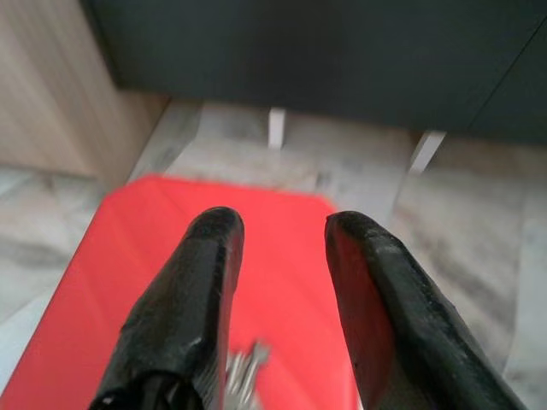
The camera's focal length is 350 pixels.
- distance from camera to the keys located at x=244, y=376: 24 cm
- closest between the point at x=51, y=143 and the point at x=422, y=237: the point at x=51, y=143
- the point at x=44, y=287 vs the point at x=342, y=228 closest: the point at x=342, y=228
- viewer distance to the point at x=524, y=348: 70 cm
